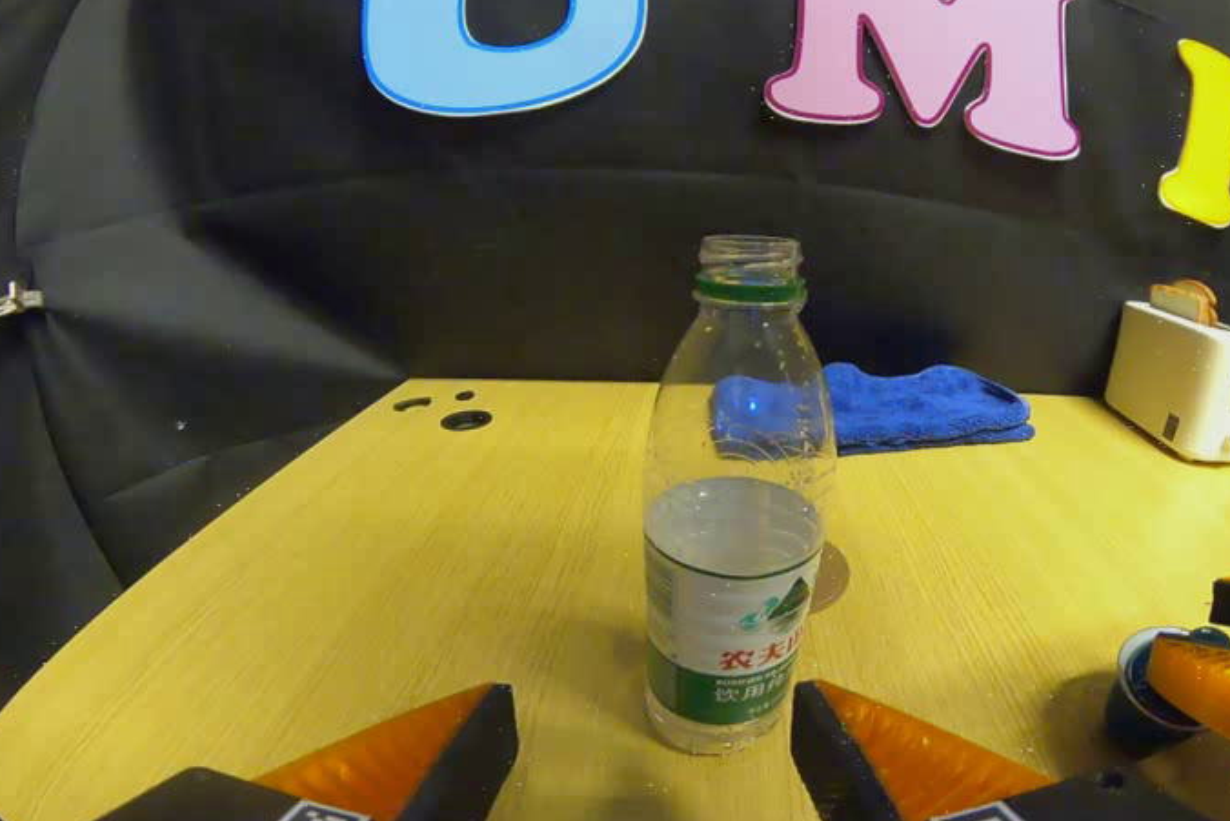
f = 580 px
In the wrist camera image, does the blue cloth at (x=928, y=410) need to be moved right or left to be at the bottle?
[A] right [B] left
[B] left

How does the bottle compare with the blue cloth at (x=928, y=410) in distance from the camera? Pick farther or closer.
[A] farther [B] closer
[B] closer

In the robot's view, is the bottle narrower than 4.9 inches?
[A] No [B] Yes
[B] Yes

